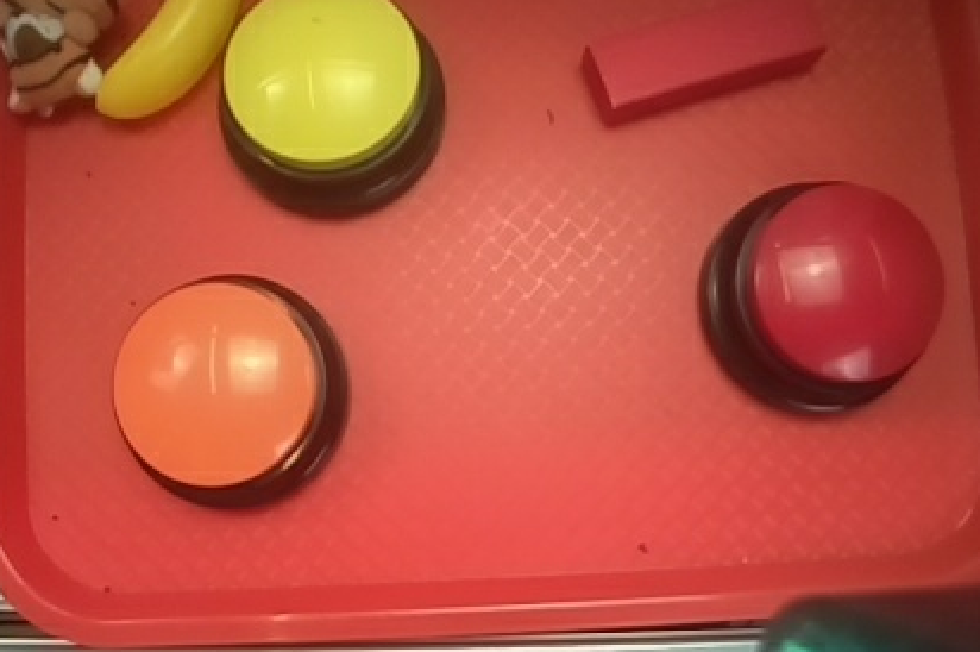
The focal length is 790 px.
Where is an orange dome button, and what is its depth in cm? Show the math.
Location: (222, 389)
Edge pixels: (115, 384), (322, 384)
Size in pixels = 322 − 115 = 207 px
True size ≈ 7.4 cm
Distance = focal length × true size / size in pixels = 790 × 7.4 / 207 = 28.2 cm
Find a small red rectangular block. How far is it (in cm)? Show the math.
Location: (702, 58)
Edge pixels: (588, 89), (817, 24)
Size in pixels = √((817 − 588)² + (89 − 24)²) = 238 px
True size ≈ 9.7 cm
Distance = focal length × true size / size in pixels = 790 × 9.7 / 238 = 32.2 cm
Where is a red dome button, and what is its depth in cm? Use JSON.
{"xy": [831, 293], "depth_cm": 27.2}
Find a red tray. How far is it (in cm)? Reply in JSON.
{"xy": [529, 550], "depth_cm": 30.1}
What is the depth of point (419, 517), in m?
0.302
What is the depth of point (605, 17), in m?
0.315
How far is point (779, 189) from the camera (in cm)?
29.6
